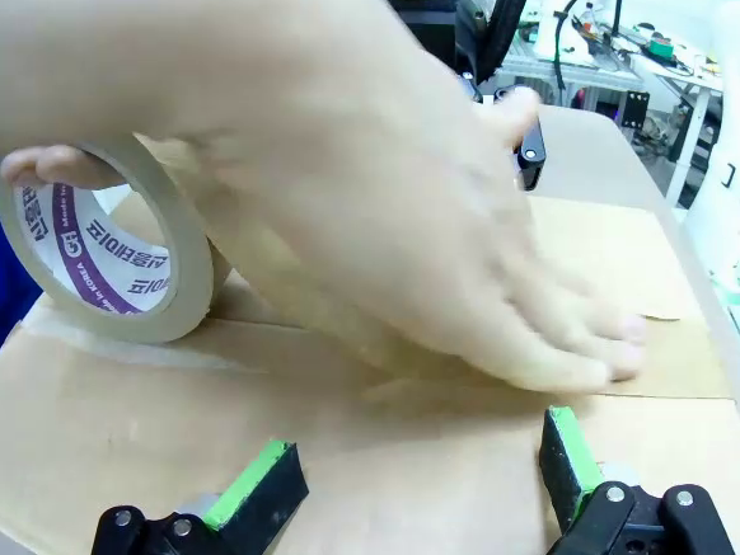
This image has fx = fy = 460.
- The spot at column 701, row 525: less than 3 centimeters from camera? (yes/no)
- no
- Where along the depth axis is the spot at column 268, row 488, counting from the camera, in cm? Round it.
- ~11 centimeters
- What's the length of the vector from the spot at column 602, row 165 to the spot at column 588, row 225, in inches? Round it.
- ~13 inches
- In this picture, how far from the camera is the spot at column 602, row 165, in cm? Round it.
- ~51 centimeters
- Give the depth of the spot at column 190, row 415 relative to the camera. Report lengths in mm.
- ~153 millimeters
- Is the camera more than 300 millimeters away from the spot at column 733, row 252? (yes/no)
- yes
